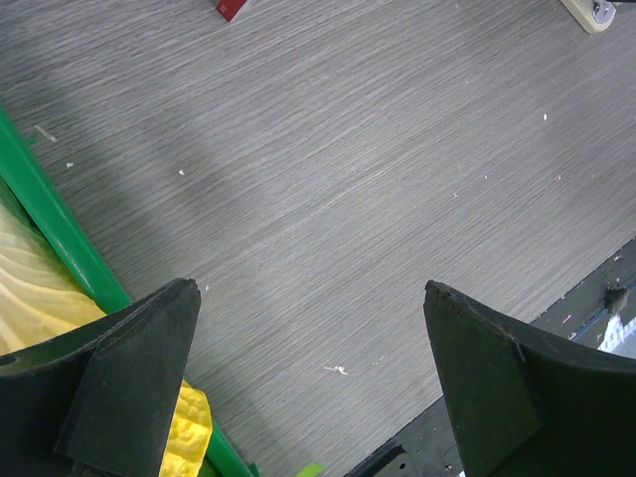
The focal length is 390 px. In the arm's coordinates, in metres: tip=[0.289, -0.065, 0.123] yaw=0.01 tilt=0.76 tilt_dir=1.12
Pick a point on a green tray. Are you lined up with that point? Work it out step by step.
Green tray: at (23, 173)
Spot straight below the gripper: (242, 235)
Gap right in the image ≈ -0.097 m
Gap up in the image ≈ 0.043 m
Image right, in the arm's axes = (cos(yaw), sin(yaw)) = (cos(0.01), sin(0.01)) = (1.000, 0.010)
Image up, in the arm's axes = (-sin(yaw), cos(yaw)) = (-0.010, 1.000)
Move = gap right × image right + gap up × image up = -0.097 × (1.000, 0.010) + 0.043 × (-0.010, 1.000) = (-0.097, 0.042) m
Target = tip + move = (0.289, -0.065) + (-0.097, 0.042) = (0.192, -0.023) m
Length of the move = √((-0.097)² + 0.042²) = 0.106 m
Lined up (within 0.02 m)? 0.106 ≥ 0.02, so no
